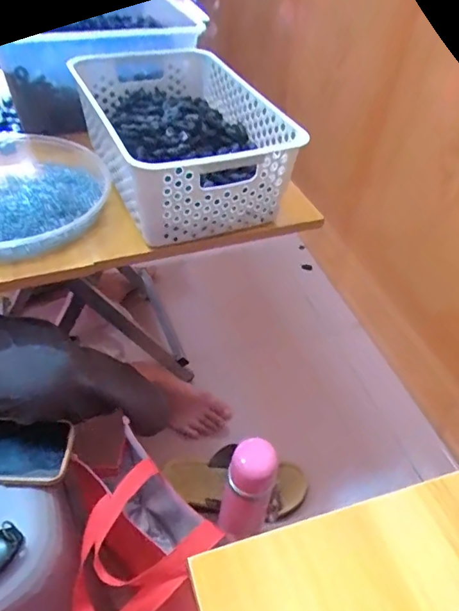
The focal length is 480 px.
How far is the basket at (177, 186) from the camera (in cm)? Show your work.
Edges: (89, 138), (309, 138)
Physical size: about 27.4 cm
Size in the image = 309 - 89 = 220 px
Depth = focal length * physical size / size in the image = 480 * 27.4 / 220 = 59.8 cm
